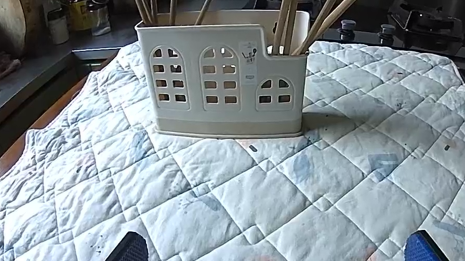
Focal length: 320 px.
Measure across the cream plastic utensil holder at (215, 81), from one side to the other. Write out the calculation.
Real span ≈ 15.8 cm
Edge pixels: (220, 10), (222, 137)
Span in pixels = sqrt((222 - 220)^2 + (137 - 10)^2) = 127 px
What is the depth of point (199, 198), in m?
0.316
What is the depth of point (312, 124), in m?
0.423
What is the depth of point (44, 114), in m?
0.466
